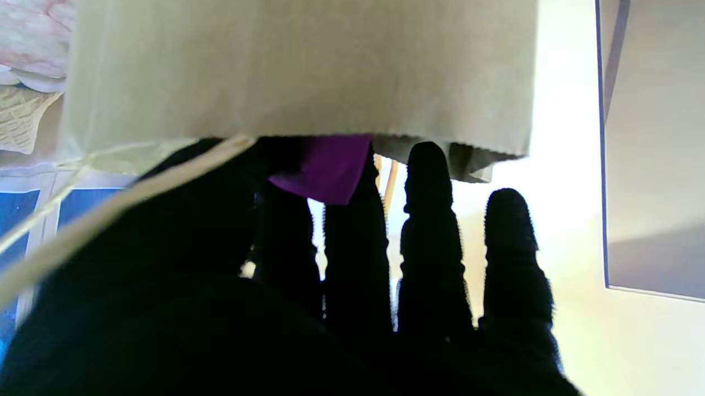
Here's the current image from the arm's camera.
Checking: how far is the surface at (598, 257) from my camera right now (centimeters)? 40.8 cm.
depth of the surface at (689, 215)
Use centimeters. 35.7 cm.
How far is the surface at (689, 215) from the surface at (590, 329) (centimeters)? 18.5 cm.
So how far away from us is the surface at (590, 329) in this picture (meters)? 0.397 m.
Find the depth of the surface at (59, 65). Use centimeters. 68.0 cm.
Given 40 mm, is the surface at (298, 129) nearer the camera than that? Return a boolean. False
